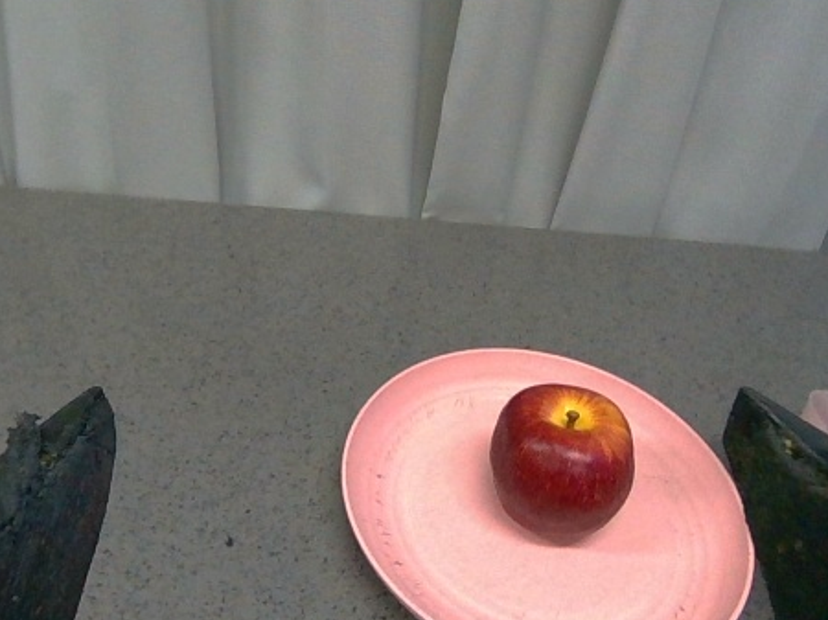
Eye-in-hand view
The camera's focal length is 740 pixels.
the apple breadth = 73 mm
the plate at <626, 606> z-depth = 382 mm
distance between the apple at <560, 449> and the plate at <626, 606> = 91 mm
